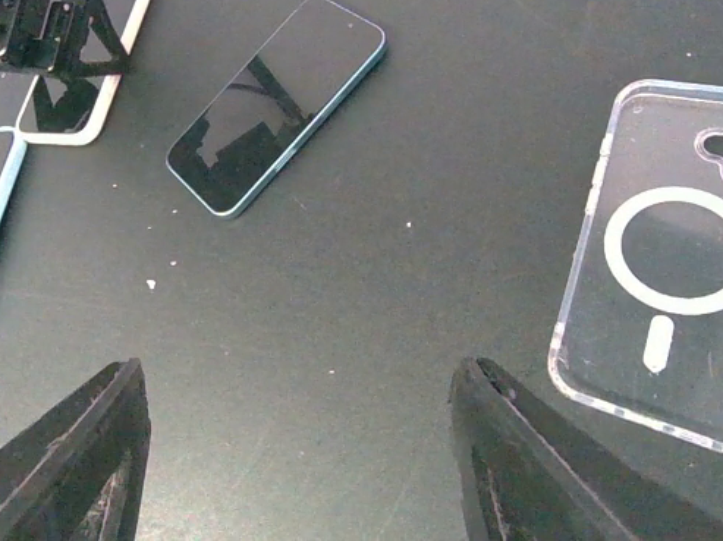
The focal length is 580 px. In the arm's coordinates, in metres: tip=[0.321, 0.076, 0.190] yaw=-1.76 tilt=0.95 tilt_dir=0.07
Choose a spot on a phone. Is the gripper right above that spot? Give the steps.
Phone: at (323, 50)
Going straight down, the gripper lands at: (438, 441)
Offset right in the image ≈ -0.043 m
Offset up in the image ≈ 0.220 m
Image right, in the arm's axes = (cos(yaw), sin(yaw)) = (cos(-1.76), sin(-1.76)) = (-0.188, -0.982)
Image up, in the arm's axes = (-sin(yaw), cos(yaw)) = (0.982, -0.188)
Move = offset right × image right + offset up × image up = -0.043 × (-0.188, -0.982) + 0.220 × (0.982, -0.188) = (0.224, 0.001) m
Target = tip + move = (0.321, 0.076) + (0.224, 0.001) = (0.545, 0.077) m
Length of the move = √(0.224² + 0.001²) = 0.224 m
Lined up (within 0.02 m)? 0.224 ≥ 0.02, so no
